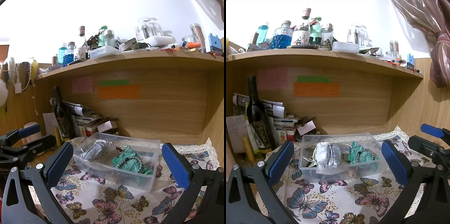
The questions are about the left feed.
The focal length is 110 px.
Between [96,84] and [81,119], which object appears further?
[96,84]

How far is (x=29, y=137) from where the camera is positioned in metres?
0.34

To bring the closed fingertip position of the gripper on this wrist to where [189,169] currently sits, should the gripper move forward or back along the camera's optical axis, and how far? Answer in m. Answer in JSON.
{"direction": "back", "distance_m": 0.075}

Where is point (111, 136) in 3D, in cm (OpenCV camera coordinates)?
(-0.3, 9.1, 38.7)

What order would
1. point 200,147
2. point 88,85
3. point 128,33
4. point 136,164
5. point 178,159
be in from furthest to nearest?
point 88,85 > point 128,33 > point 200,147 > point 136,164 > point 178,159

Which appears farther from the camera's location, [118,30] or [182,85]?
[118,30]

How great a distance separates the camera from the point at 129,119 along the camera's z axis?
0.48 m

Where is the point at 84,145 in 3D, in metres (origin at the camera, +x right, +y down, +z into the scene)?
(-0.097, 0.116, 0.348)

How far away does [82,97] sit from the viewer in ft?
1.80

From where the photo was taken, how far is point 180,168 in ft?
0.20

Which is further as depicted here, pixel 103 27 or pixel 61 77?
pixel 61 77

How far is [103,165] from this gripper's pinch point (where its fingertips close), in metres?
0.15

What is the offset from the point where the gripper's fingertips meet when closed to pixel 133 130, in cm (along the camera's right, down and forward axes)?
(9.1, 4.7, 35.8)

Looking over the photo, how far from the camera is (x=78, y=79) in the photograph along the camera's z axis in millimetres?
530

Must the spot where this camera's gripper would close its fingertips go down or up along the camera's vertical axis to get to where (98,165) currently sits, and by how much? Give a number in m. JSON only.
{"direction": "down", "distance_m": 0.097}

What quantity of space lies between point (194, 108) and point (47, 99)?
69.9 centimetres

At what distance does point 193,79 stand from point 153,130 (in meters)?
0.29

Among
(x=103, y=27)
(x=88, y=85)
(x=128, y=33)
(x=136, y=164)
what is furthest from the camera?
(x=88, y=85)

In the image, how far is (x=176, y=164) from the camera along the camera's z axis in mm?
70

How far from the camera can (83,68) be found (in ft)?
1.00

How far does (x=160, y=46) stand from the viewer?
0.22m

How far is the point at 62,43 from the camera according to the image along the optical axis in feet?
1.26

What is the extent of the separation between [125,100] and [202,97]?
1.147 feet

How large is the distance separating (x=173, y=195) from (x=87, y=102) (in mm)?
535

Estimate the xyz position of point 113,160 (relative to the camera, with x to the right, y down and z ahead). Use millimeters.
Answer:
(4, 133, 273)

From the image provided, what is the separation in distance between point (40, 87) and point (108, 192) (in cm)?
52.5

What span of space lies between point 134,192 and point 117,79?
0.43 meters
